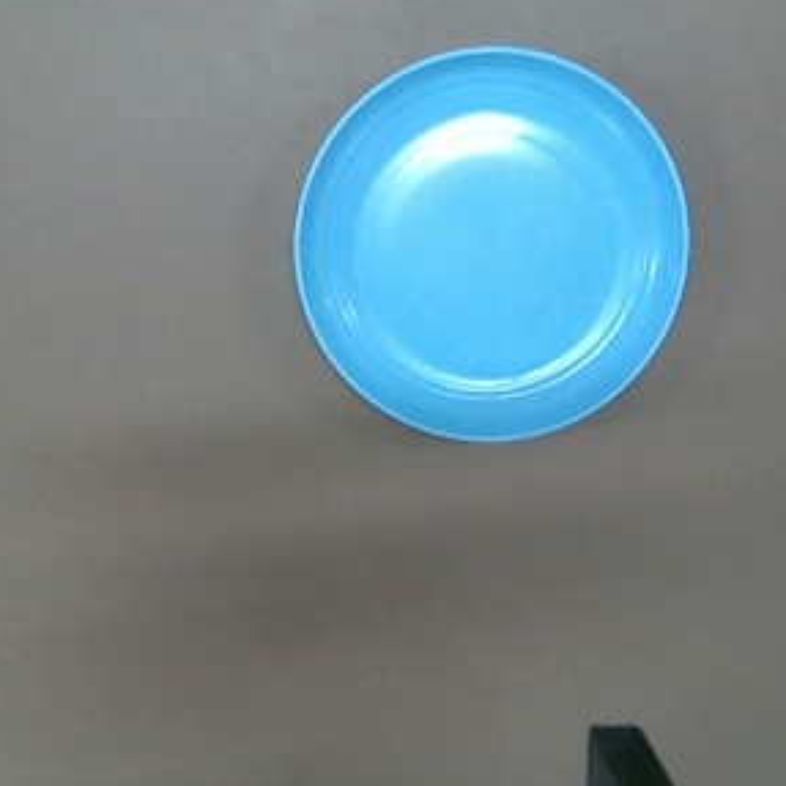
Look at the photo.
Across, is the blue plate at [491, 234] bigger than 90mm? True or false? True.
